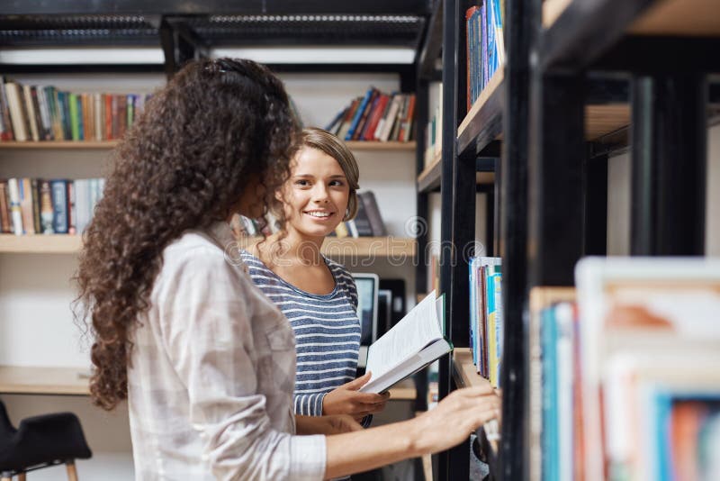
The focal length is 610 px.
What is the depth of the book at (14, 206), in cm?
279.1
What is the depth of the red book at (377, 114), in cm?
281.1
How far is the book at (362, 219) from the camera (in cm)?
277.9
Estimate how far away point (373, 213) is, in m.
2.80
